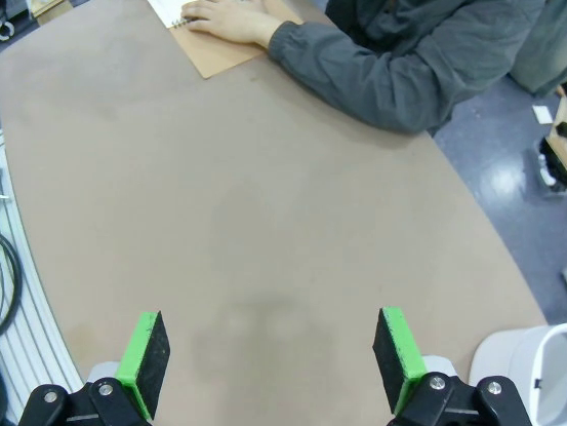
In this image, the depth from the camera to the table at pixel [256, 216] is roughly 47.5 cm.
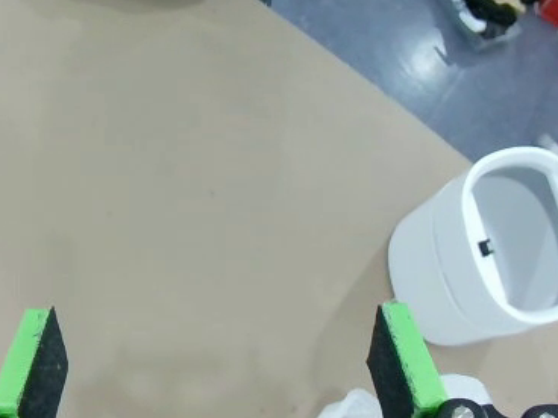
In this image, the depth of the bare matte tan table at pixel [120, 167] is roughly 46.5 cm.
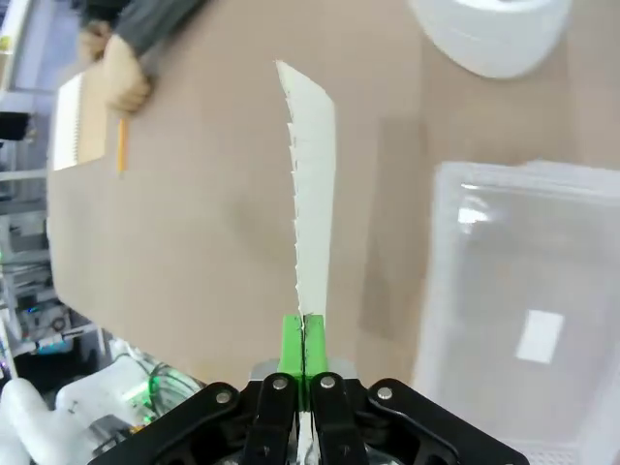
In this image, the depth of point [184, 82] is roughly 43.6 cm.
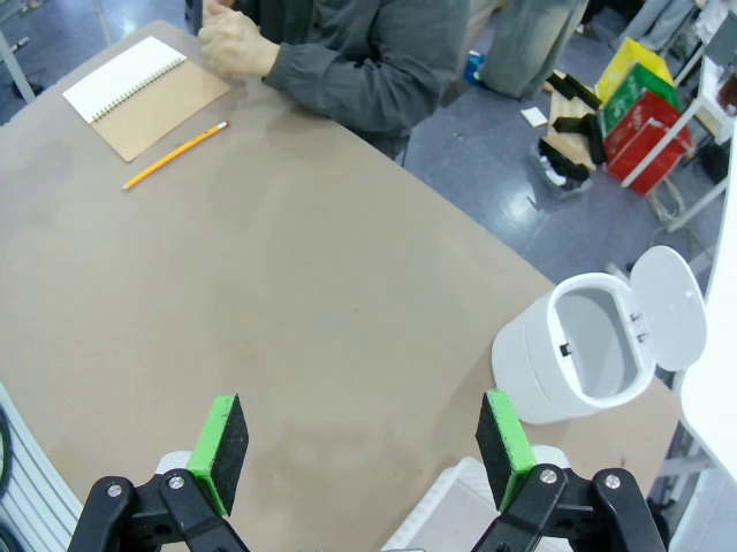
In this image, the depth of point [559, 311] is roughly 42.7 cm.
